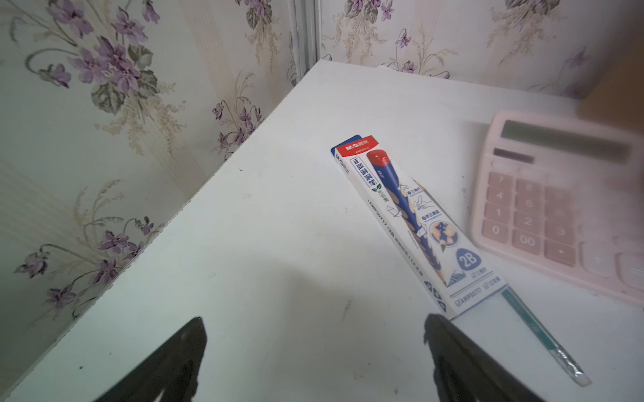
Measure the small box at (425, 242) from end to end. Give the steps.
True size ~ 18.4 cm
Edge pixels: (340, 144), (478, 302)
Size in pixels = sqrt((478 - 340)**2 + (302 - 144)**2) = 210 px
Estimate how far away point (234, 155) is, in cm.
28.5
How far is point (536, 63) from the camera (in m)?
0.331
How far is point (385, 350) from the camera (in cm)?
15.5
